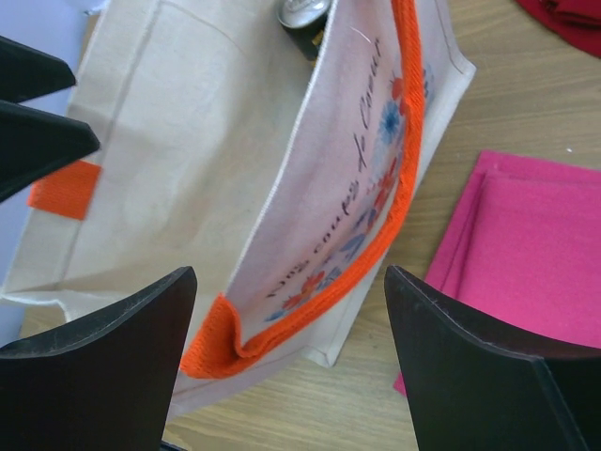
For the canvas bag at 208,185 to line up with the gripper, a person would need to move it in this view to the right.
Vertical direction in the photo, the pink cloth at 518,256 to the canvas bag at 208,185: up.
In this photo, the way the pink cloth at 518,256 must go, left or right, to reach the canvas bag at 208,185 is left.
